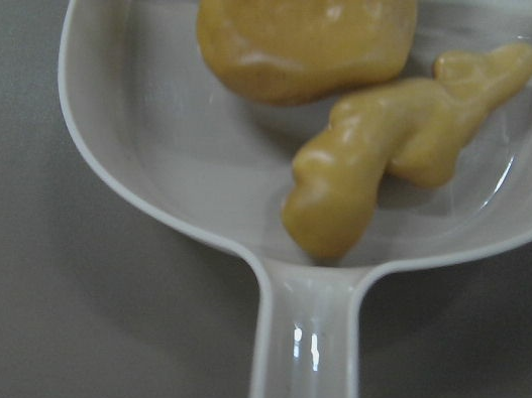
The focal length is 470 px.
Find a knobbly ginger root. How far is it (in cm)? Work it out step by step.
Location: (406, 128)
Opposite edges: (281, 219), (527, 44)
Apparent size = √((527 - 281)² + (219 - 44)²) = 302 px
True size ≈ 13.1 cm
Distance = focal length × true size / apparent size = 470 × 13.1 / 302 = 20.4 cm
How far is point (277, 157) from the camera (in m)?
0.226
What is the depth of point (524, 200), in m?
0.199
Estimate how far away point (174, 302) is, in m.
0.216
